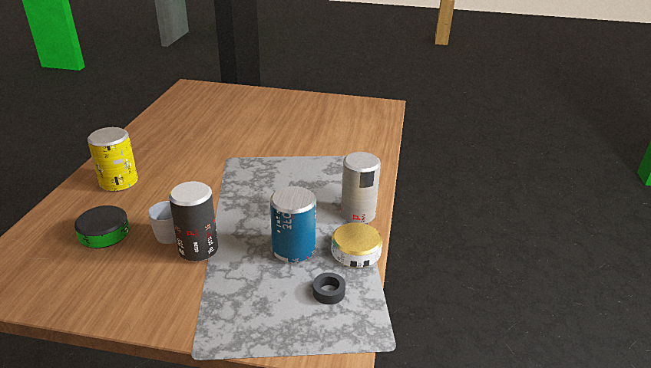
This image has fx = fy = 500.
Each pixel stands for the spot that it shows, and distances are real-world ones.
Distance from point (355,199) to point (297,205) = 15 cm
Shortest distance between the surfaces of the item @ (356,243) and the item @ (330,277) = 4 cm
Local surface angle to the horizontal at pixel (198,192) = 0°
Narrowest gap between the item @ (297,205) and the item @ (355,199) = 8 cm
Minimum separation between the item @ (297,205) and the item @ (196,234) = 9 cm
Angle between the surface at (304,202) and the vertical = 90°
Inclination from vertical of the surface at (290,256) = 0°
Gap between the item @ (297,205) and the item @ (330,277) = 5 cm
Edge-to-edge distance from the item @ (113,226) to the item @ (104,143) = 9 cm
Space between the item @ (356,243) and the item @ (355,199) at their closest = 3 cm
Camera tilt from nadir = 57°
